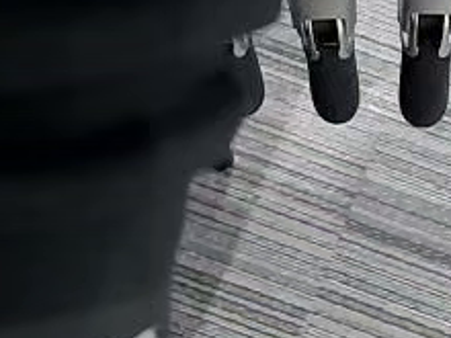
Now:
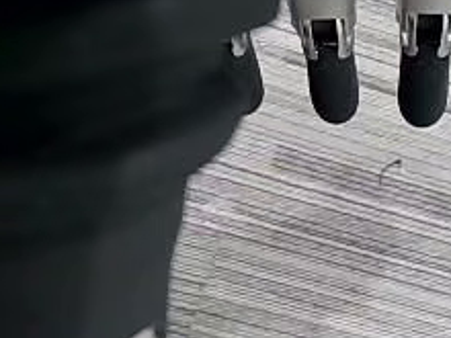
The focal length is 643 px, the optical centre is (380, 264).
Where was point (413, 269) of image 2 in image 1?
out of view
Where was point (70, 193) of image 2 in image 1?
on the gripper
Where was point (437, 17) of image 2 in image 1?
on the gripper
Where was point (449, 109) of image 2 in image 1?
out of view
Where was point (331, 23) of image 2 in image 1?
on the gripper
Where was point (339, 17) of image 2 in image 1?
on the gripper
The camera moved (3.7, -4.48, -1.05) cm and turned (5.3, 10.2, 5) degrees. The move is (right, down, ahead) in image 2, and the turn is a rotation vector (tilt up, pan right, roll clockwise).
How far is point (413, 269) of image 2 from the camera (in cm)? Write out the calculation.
Match in image 1: out of view, so can't triangulate
Estimated depth ≈ 61.9 cm
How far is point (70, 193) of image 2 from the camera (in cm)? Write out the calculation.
Match in image 1: it moves with the camera, so can't triangulate
Estimated depth ≈ 5.5 cm
